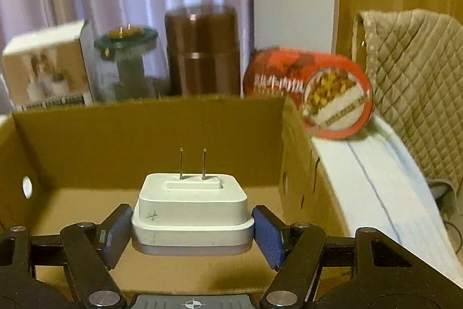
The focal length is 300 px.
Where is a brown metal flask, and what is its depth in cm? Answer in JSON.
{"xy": [201, 34], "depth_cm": 40.4}
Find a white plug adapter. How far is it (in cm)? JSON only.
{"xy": [187, 215], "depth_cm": 12.1}
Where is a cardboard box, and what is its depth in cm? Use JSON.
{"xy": [43, 63], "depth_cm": 40.1}
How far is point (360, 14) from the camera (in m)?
0.437
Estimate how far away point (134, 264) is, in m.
0.294
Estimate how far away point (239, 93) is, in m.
0.468
